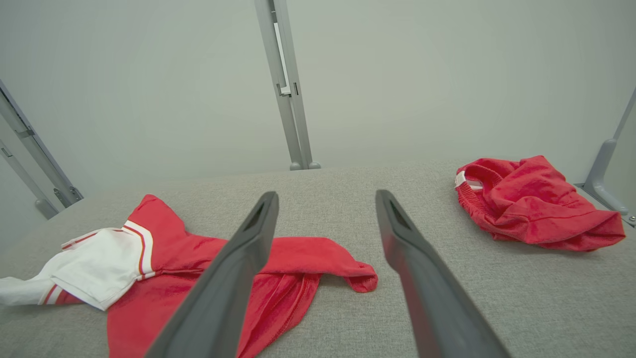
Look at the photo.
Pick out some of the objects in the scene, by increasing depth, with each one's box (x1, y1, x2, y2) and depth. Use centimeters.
crumpled red garment: [107, 195, 378, 358]; 26.0 cm
red and white jacket: [0, 195, 378, 358]; 28.4 cm
crumpled red garment: [456, 156, 625, 251]; 28.6 cm

